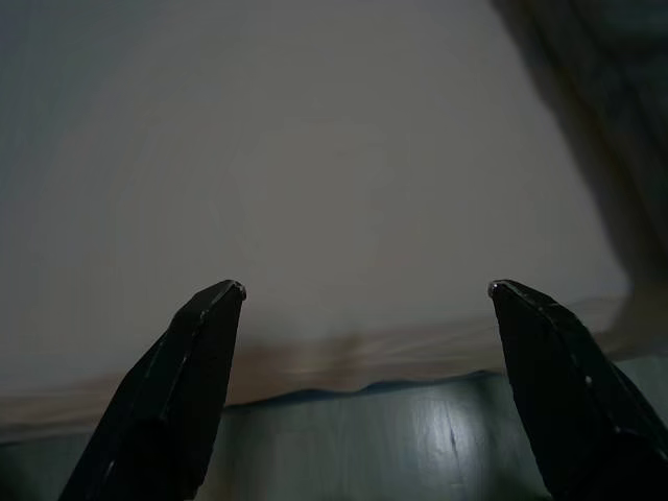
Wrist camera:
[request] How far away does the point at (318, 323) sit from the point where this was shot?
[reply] about 31.5 centimeters
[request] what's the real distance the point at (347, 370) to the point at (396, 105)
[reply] about 23.8 centimeters
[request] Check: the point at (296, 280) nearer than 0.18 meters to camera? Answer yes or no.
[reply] no
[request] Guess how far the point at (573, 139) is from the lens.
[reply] about 35.8 centimeters
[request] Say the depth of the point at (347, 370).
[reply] about 34.2 centimeters
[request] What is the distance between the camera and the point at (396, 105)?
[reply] about 39.0 centimeters
